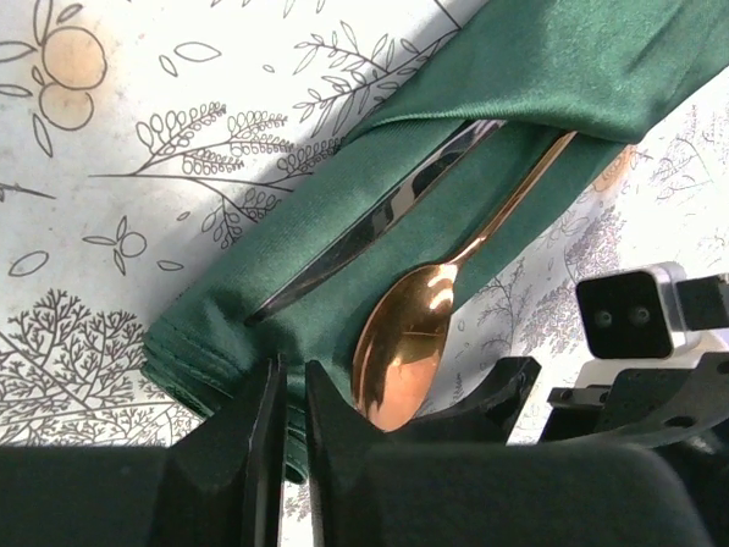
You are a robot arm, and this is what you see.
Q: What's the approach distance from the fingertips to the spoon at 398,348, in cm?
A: 1.0
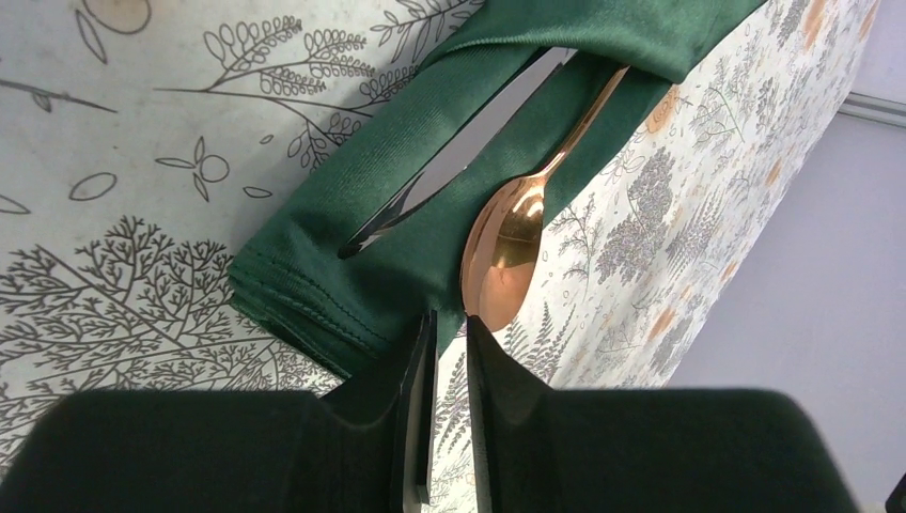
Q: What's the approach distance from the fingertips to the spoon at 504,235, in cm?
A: 2.8
